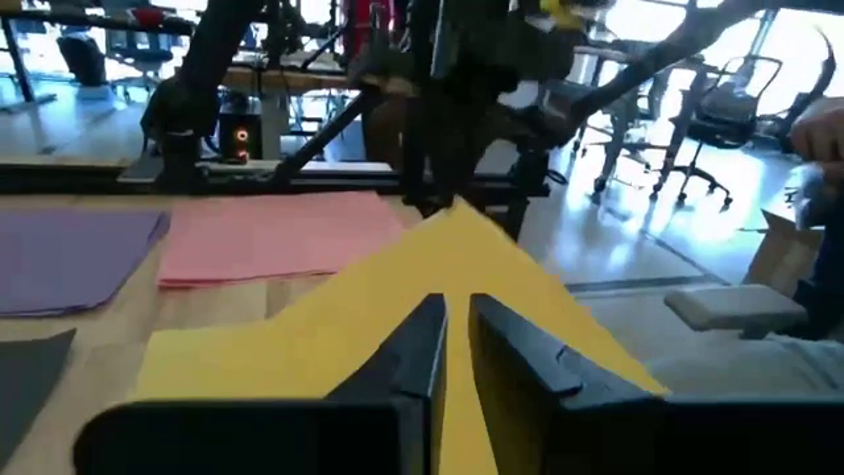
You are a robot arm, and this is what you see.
Prompt: In 3D, how far are the fingertips from the yellow sheet at column 285, row 356?
Response: 306 millimetres

Prompt: Relative to where the hand is now, is the dark sheet at column 33, row 358 left or right?
Response: left

Prompt: how far do I still have to push forward to be even with the dark sheet at column 33, row 358
Response: 191 millimetres

Prompt: Operator here: in the gripper camera, should I jog up or down to aim at the dark sheet at column 33, row 358?
Response: down

